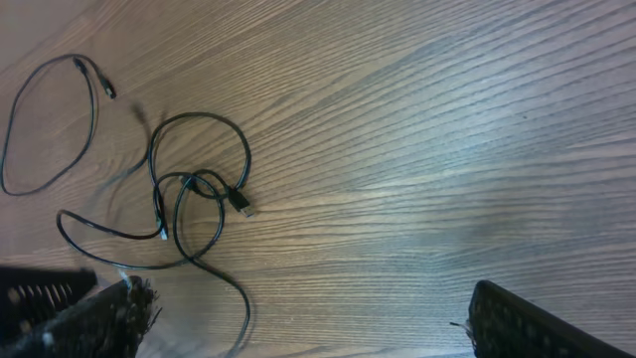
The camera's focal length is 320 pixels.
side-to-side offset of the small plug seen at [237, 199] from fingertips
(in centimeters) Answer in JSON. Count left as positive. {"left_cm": 9.8}
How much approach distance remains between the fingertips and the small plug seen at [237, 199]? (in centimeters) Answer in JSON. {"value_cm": 27.8}
